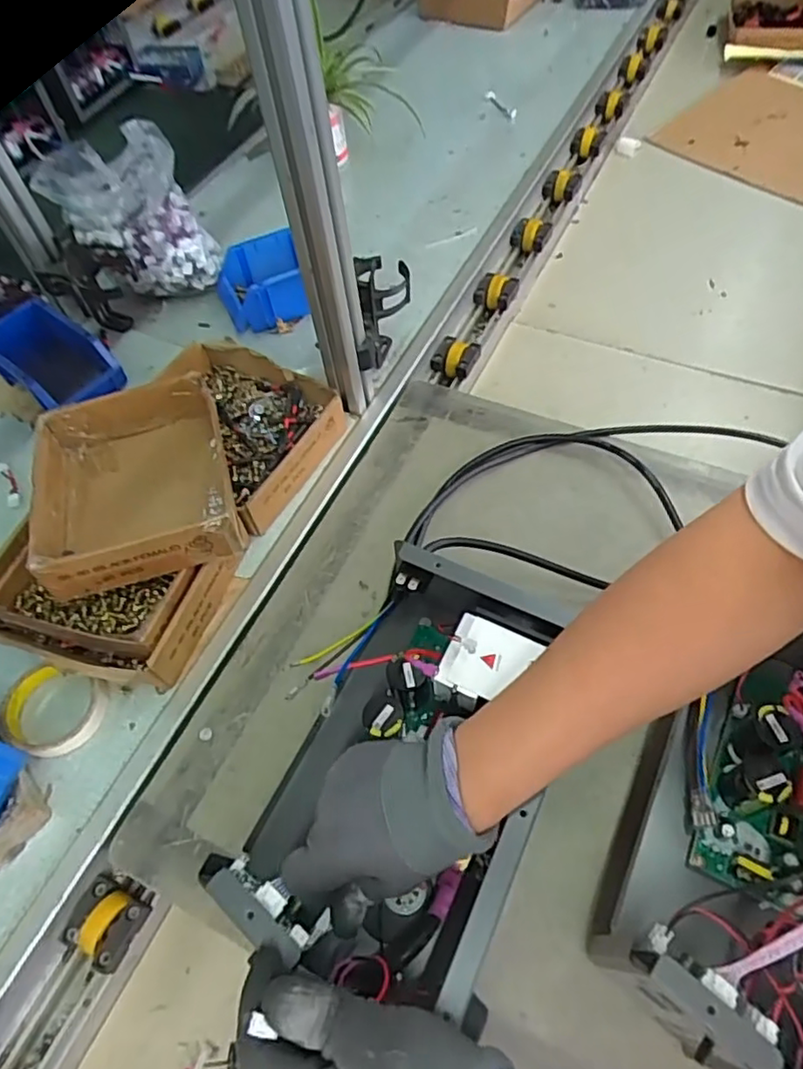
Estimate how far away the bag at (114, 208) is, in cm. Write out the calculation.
Endpoints: (122, 123), (202, 291)
Real size ≈ 23.4 cm
Size in pixels = sqrt((202 - 122)^2 + (291 - 123)^2) = 186 px
Focal length ≈ 630 px
Distance = focal length * real size / size in pixels = 630 * 23.4 / 186 = 79.3 cm
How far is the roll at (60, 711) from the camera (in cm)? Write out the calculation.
Endpoints: (0, 712), (105, 711)
Real size ≈ 9.7 cm
Size in pixels = sqrt((105 - 0)^2 + (712 - 711)^2) = 105 px
Distance = focal length * real size / size in pixels = 630 * 9.7 / 105 = 58.2 cm
